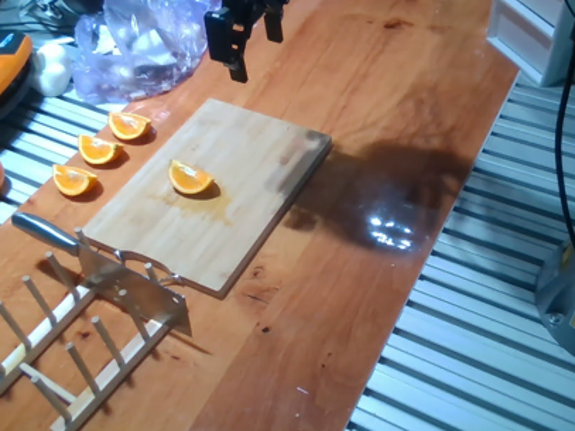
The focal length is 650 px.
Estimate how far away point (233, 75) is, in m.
0.799
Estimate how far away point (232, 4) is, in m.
0.739
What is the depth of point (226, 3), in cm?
74.3
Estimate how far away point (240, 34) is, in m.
0.765
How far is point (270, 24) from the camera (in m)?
0.848
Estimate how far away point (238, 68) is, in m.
0.790
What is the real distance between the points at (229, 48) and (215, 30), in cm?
2.6
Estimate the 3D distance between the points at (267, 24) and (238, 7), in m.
0.110
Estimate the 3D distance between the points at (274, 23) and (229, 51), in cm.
11.5
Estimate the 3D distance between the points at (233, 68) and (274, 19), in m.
0.099
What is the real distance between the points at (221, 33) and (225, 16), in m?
0.020
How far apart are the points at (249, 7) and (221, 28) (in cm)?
5.1
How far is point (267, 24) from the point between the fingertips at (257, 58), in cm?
4.9
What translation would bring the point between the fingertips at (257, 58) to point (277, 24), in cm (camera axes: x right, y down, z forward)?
2.5, -4.4, 0.2
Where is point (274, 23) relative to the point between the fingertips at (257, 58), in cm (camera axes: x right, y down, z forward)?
2.2, -4.6, 0.3
